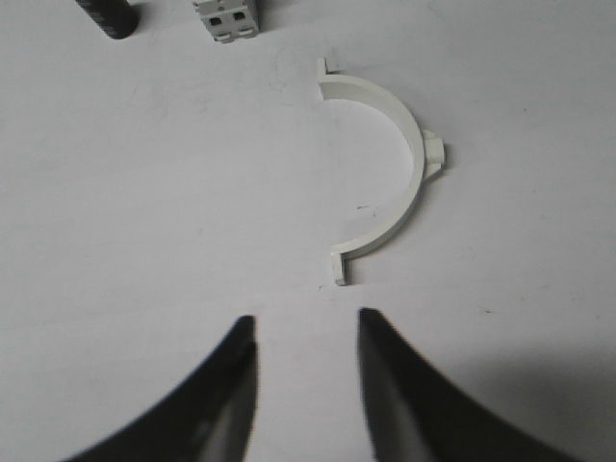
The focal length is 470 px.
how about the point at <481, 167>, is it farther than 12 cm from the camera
Yes

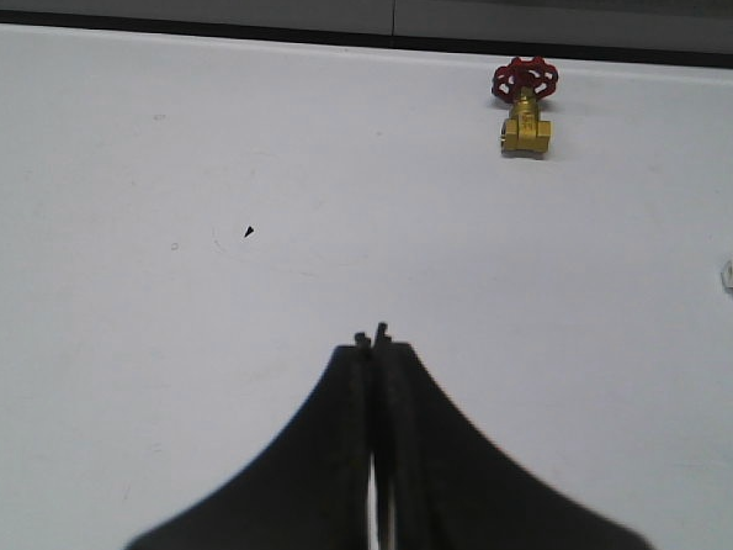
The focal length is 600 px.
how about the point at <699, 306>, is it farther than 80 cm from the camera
No

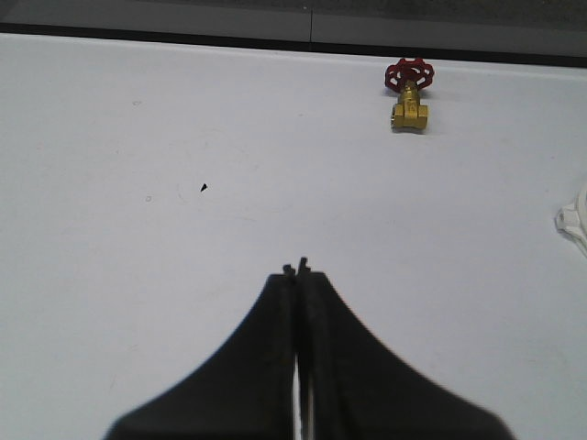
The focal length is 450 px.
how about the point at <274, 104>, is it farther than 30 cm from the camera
Yes

